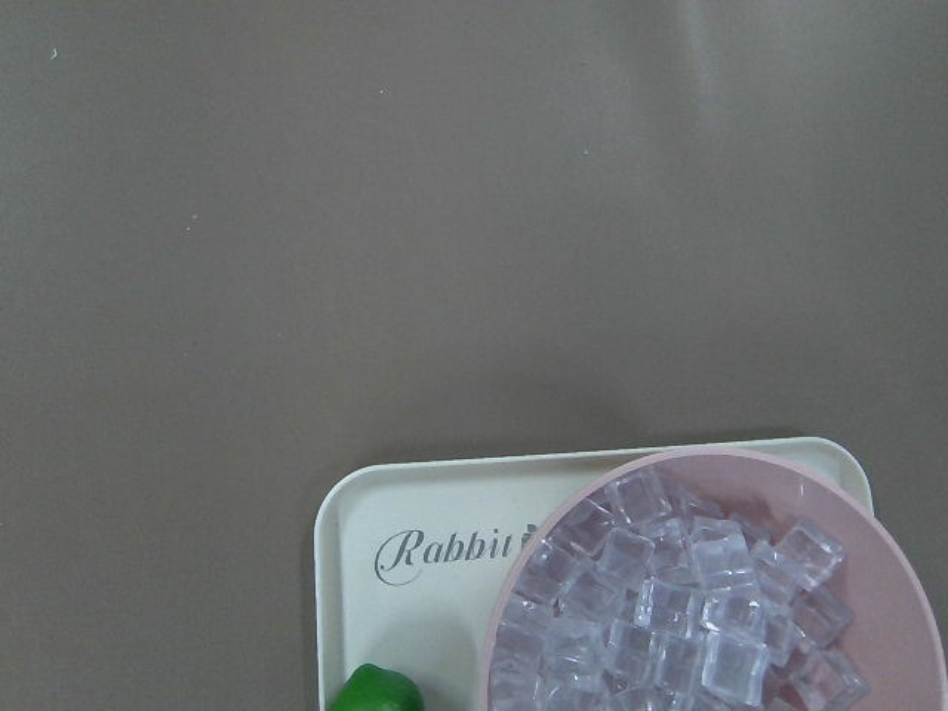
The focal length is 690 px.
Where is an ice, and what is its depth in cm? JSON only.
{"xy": [735, 662], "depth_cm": 29.8}
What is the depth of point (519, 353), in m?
0.385
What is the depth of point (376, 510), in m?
0.362
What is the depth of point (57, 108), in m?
0.373
